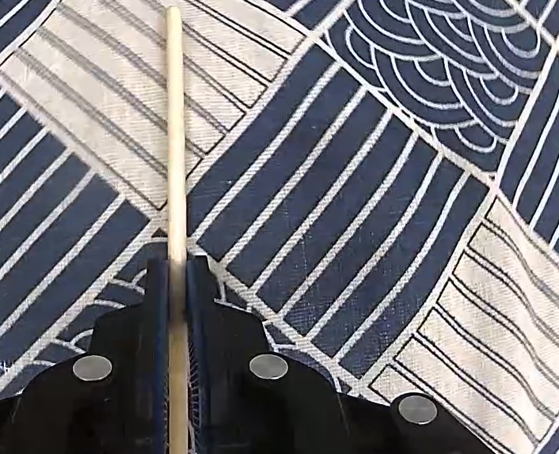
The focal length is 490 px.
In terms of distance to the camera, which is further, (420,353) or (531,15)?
(531,15)

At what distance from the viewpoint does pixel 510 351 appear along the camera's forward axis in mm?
142

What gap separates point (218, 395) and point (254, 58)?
0.334ft

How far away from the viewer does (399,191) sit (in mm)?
144

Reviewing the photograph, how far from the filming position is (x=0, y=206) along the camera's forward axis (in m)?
0.125

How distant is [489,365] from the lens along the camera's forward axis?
0.461 ft

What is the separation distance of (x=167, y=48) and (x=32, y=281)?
8.1 centimetres

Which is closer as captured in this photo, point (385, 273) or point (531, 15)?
point (385, 273)

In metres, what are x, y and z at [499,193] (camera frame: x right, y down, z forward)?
(0.073, -0.008, 0.149)

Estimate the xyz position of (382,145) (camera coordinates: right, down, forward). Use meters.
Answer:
(0.032, -0.024, 0.145)

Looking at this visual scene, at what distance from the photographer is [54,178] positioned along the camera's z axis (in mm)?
129

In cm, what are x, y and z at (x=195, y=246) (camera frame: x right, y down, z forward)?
(-2.3, 0.5, 13.2)

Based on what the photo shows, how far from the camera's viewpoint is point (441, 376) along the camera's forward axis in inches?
5.42

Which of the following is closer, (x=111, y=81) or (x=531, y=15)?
(x=111, y=81)

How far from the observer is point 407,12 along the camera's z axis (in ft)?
0.507

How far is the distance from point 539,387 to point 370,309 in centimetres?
7.1

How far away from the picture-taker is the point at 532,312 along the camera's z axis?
14.5cm

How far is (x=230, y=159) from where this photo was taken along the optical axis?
0.137 metres

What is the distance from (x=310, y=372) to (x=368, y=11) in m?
0.121

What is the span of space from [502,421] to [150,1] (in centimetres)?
17.9

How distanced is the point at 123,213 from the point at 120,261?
0.014 metres
